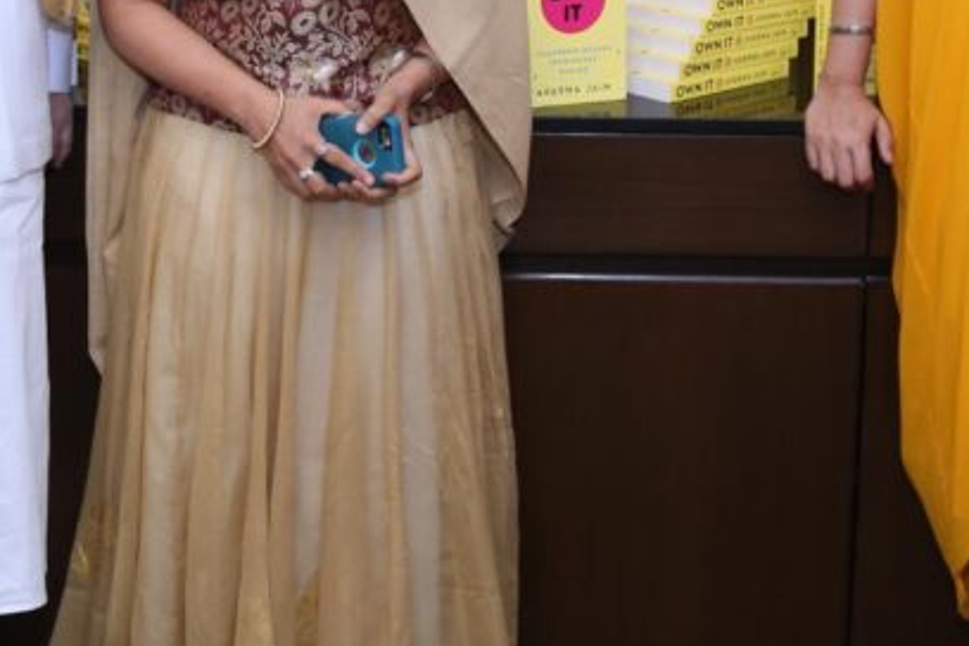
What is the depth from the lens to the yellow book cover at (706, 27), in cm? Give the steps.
Opposite edges: (627, 23), (806, 31)
Physical size parallel to the image plane ~ 22.6 cm
Apparent size = sqrt((806 - 627)**2 + (31 - 23)**2) = 179 px
Focal length ~ 2130 px
Depth = focal length * physical size / apparent size = 2130 * 22.6 / 179 = 268.9 cm
